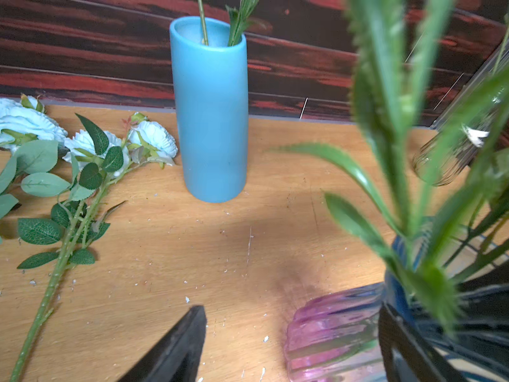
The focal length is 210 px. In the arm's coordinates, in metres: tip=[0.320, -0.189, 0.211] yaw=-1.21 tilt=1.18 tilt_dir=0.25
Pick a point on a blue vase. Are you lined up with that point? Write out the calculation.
Blue vase: at (208, 69)
Going straight down, the gripper lands at: (241, 357)
Error right in the image: about -0.078 m
Error up in the image: about 0.195 m
Image right, in the arm's axes = (cos(yaw), sin(yaw)) = (cos(-1.21), sin(-1.21)) = (0.353, -0.936)
Image up, in the arm's axes = (-sin(yaw), cos(yaw)) = (0.936, 0.353)
Move = error right * image right + error up * image up = -0.078 * (0.353, -0.936) + 0.195 * (0.936, 0.353) = (0.155, 0.142) m
Goal = tip + move = (0.320, -0.189) + (0.155, 0.142) = (0.475, -0.047) m
Length of the move = sqrt(0.155^2 + 0.142^2) = 0.210 m
Lined up (within 0.02 m)? 0.210 >= 0.02, so no
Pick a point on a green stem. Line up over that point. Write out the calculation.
Green stem: at (204, 28)
Going straight down, the gripper lands at: (241, 357)
Error right in the image: about -0.093 m
Error up in the image: about 0.244 m
Image right, in the arm's axes = (cos(yaw), sin(yaw)) = (cos(-1.21), sin(-1.21)) = (0.353, -0.936)
Image up, in the arm's axes = (-sin(yaw), cos(yaw)) = (0.936, 0.353)
Move = error right * image right + error up * image up = -0.093 * (0.353, -0.936) + 0.244 * (0.936, 0.353) = (0.196, 0.173) m
Goal = tip + move = (0.320, -0.189) + (0.196, 0.173) = (0.516, -0.016) m
Length of the move = sqrt(0.196^2 + 0.173^2) = 0.261 m
Lined up before the move (within 0.02 m)? 0.261 >= 0.02, so no
